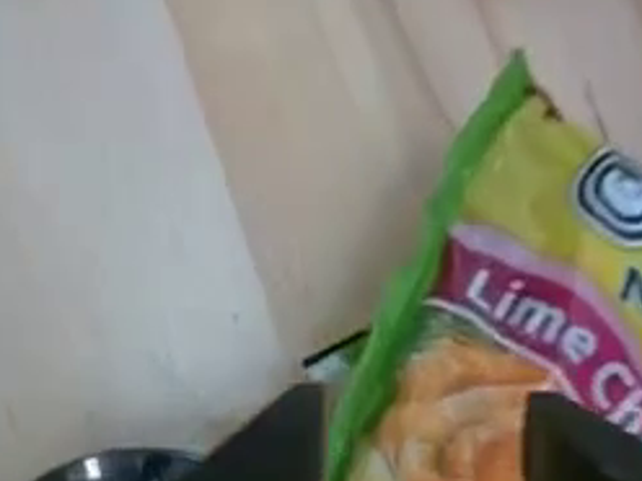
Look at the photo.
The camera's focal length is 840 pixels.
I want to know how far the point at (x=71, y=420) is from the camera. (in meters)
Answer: 0.164 meters.
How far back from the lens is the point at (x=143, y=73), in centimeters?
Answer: 18.7 centimeters.
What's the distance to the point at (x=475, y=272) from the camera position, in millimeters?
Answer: 164 millimeters.
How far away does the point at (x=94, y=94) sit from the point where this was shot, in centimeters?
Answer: 18.2 centimeters.
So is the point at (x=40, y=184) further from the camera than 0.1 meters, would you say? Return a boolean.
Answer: True
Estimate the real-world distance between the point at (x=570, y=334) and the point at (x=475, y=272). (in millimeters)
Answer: 22 millimeters.
